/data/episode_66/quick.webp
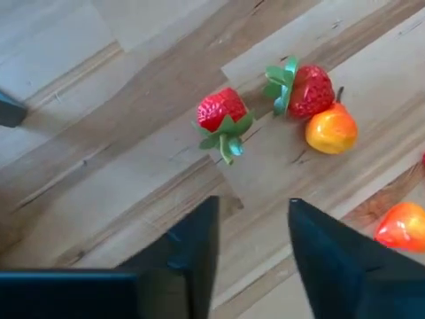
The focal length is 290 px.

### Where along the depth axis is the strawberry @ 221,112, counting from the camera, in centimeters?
16.7

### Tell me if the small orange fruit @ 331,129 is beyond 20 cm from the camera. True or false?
false

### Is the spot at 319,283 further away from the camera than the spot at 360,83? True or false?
false

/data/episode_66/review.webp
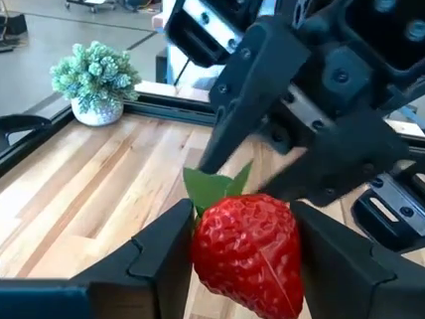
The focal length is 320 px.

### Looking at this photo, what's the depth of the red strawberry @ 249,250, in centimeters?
8.1

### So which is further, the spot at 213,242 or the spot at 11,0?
spot at 11,0

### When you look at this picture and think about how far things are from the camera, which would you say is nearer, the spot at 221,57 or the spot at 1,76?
spot at 221,57

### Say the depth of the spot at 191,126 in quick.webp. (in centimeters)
19.5

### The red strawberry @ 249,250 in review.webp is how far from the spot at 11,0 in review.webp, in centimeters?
607.0

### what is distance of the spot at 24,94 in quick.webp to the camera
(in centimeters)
19.6

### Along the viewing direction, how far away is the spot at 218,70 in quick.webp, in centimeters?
19.7

